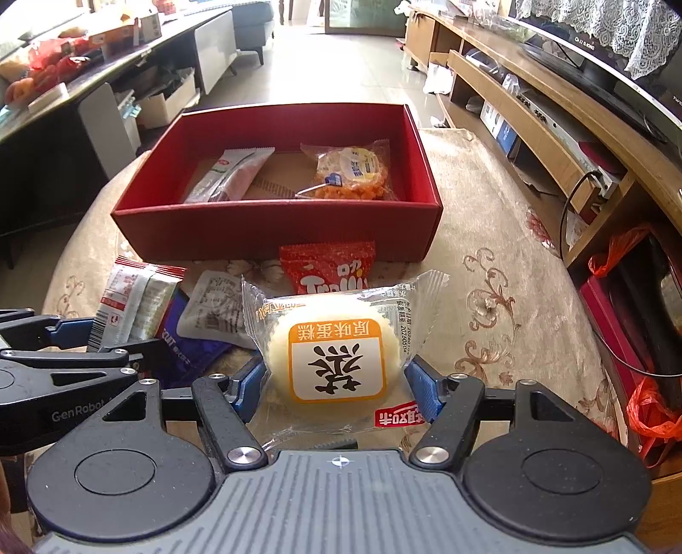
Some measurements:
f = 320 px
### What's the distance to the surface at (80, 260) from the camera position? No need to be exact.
~278 mm.

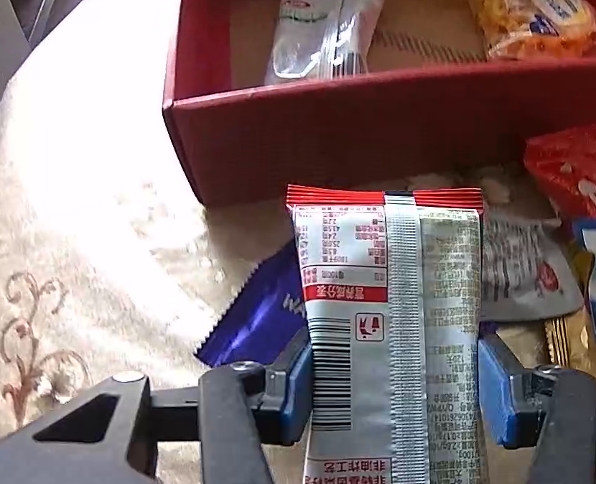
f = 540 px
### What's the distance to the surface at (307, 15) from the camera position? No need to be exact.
~296 mm.

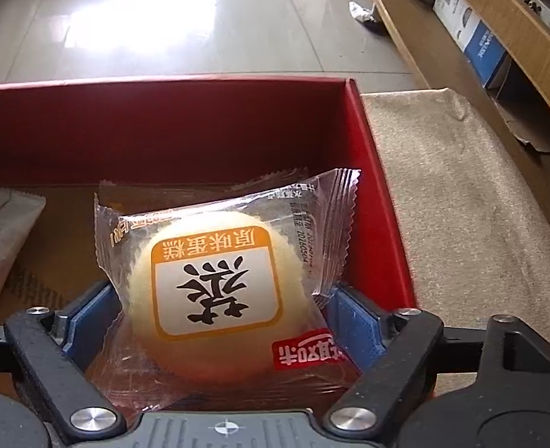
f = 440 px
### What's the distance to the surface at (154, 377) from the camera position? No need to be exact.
~111 mm.

